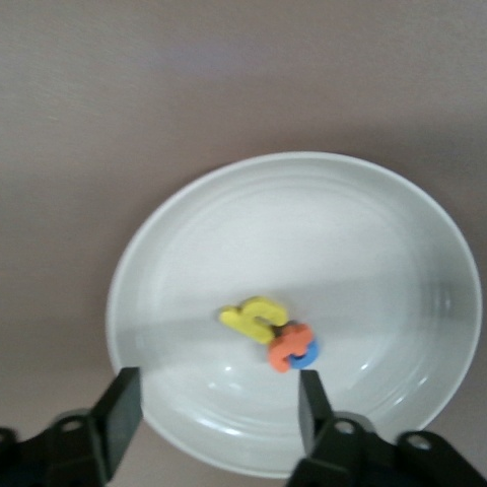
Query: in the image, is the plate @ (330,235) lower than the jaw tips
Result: No
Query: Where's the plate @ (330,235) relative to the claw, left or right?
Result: Right
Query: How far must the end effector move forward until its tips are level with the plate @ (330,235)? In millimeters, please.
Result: 53 mm
